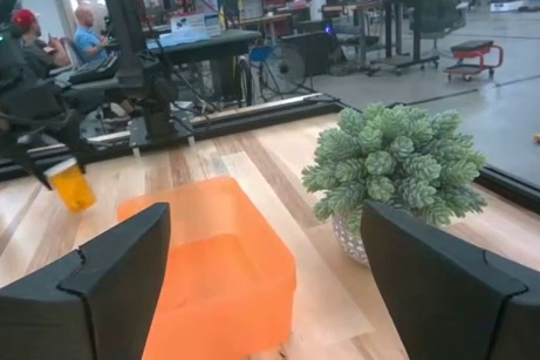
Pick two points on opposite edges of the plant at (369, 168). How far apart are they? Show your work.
True size ≈ 14.8 cm
Edge pixels: (304, 177), (482, 155)
Size in pixels = sqrt((482 - 304)^2 + (177 - 155)^2) = 179 px
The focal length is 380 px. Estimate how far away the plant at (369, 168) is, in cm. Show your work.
Distance from the camera = focal length * true size / size in pixels = 380 * 14.8 / 179 = 31.4 cm
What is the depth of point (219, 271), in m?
0.38
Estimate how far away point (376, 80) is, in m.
4.04
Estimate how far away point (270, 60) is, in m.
3.51
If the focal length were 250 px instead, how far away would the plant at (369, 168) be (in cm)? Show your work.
Distance from the camera = focal length * true size / size in pixels = 250 * 14.8 / 179 = 20.7 cm
